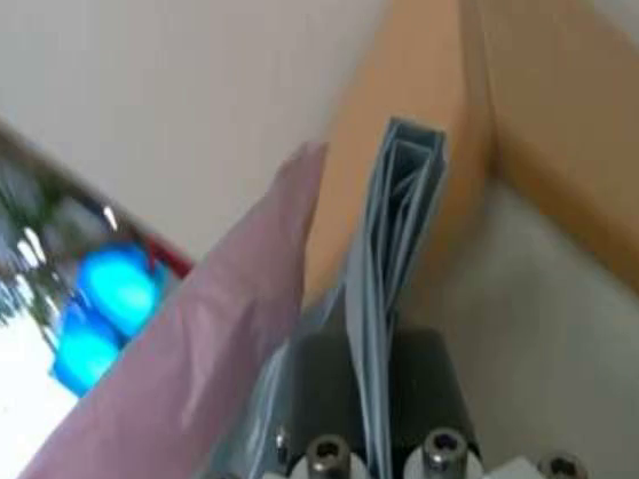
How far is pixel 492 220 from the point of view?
19.7 centimetres

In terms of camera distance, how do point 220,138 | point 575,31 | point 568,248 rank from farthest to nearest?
point 220,138
point 575,31
point 568,248

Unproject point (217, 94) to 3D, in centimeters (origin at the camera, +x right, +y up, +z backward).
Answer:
(-10.6, 11.4, -58.8)

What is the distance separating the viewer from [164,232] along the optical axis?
0.677 metres

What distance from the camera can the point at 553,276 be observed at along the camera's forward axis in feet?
0.675

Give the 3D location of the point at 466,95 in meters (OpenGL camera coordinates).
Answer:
(0.049, 0.036, -0.188)

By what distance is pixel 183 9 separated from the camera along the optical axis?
555mm

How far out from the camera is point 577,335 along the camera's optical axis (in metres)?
0.217

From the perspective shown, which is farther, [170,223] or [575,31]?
[170,223]

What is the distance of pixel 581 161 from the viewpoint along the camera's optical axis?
21.1cm

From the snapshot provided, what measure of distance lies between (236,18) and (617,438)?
1.442ft

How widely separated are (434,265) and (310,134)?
0.399m

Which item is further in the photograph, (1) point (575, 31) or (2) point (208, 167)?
(2) point (208, 167)

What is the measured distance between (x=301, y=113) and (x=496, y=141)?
1.347 ft

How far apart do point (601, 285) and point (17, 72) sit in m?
0.611

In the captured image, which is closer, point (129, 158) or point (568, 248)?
point (568, 248)

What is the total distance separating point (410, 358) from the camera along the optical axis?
118 millimetres

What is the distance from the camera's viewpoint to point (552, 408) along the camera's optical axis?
0.772ft

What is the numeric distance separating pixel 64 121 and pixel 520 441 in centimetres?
56.0

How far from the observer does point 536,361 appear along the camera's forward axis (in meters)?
0.225

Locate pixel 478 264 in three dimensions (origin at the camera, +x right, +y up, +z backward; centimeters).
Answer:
(5.9, -0.7, -20.7)

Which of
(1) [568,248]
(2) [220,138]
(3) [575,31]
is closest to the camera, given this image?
(1) [568,248]

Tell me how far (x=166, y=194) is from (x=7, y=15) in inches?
8.32
